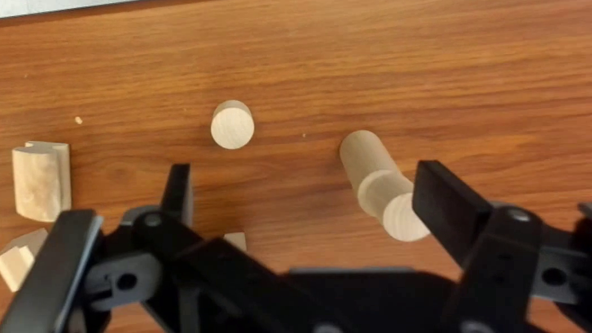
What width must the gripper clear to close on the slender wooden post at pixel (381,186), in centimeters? 3.2 centimeters
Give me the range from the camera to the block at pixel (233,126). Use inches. 10.8 inches
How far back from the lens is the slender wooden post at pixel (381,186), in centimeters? 24.0 centimeters
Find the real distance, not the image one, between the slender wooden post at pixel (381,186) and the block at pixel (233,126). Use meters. 0.100 meters
